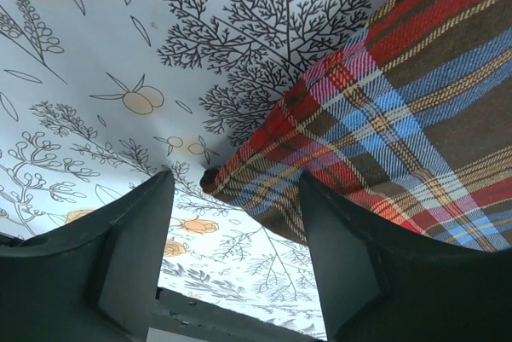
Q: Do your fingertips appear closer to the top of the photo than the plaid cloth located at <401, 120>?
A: No.
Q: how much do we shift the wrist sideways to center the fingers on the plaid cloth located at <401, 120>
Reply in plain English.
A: Measured left/right from the fingertips, the plaid cloth located at <401, 120> sits 54mm to the right.
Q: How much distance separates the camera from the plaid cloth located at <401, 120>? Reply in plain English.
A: From the lens, the plaid cloth located at <401, 120> is about 108mm away.
